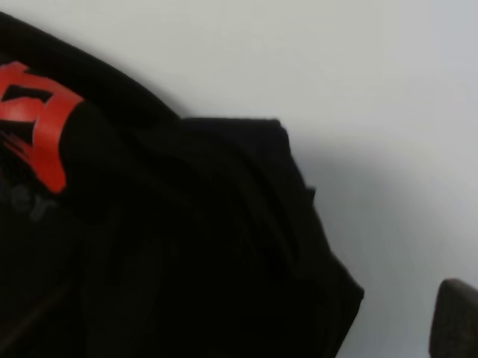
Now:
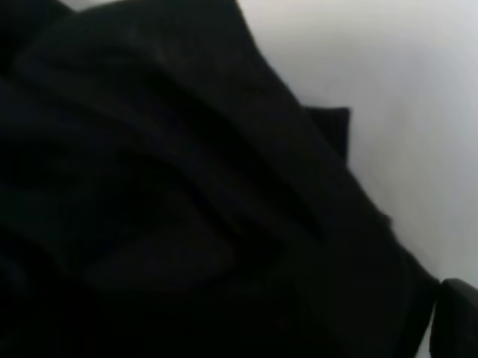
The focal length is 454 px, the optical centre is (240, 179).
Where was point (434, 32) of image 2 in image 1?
[355, 148]
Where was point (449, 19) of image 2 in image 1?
[365, 143]
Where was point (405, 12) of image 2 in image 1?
[340, 134]
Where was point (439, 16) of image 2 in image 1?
[359, 140]
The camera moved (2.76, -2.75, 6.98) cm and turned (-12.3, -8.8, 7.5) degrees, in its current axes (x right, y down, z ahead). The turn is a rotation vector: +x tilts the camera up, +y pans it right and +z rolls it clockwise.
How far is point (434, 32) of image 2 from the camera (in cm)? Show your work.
Same point in image 1: (355, 148)
Lens distortion: small
Corrected for the turn = (355, 148) rotated by (12.3, 8.8, -7.5) degrees = (427, 21)
Disparity in y = 21 - 32 = -11 px
Pixels from centre = 21 - 179 = -158 px
Depth = (focal length · move down - pixels from centre · move ahead) / disparity = (454 · (-2.75) - (-158) · 6.98) / (-11) = (-1248.5 - (-1102.84)) / (-11) = -145.66 / (-11) = 13.2 cm
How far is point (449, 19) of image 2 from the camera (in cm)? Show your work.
Same point in image 1: (365, 143)
Lens distortion: small
Corrected for the turn = (365, 143) rotated by (12.3, 8.8, -7.5) degrees = (439, 14)
Disparity in x = 439 - 449 = -10 px
Pixels from centre = 439 - 240 = 199 px
Depth = (focal length · move right - pixels from centre · move ahead) / disparity = (454 · 2.76 - 199 · 6.98) / (-10) = (1253.04 - 1389.02) / (-10) = -135.98 / (-10) = 13.6 cm
